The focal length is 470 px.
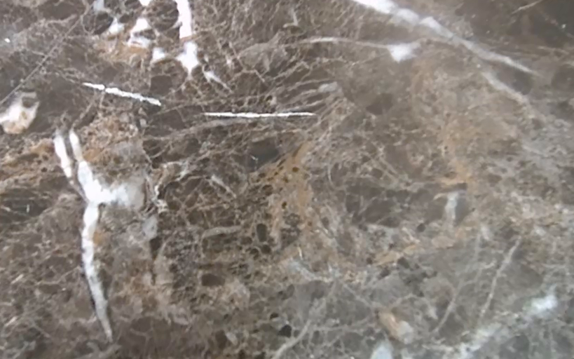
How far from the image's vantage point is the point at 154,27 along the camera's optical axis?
17.4cm

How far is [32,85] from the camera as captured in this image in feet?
0.54

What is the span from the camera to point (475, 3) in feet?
0.64

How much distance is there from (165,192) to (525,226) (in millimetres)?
124

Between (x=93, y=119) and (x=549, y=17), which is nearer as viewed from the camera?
(x=93, y=119)

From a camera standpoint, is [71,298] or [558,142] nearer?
[71,298]

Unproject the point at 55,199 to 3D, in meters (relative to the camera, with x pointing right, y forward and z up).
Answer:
(-0.083, 0.156, -0.007)

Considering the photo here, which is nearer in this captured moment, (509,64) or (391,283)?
(391,283)

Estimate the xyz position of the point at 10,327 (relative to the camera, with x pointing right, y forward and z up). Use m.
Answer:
(-0.093, 0.145, -0.046)

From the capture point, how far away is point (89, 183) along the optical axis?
0.520 feet

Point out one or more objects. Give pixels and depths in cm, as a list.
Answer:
- table (406, 219): 17.3 cm

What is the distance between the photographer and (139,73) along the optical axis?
0.17 meters

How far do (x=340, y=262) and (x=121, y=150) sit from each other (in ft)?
0.28

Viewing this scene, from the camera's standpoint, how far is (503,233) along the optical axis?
17.6cm

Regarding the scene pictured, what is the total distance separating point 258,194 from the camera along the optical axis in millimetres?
167

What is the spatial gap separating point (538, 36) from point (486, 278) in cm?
8.8

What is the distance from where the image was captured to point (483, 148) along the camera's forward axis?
0.18m

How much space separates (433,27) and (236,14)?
74 millimetres
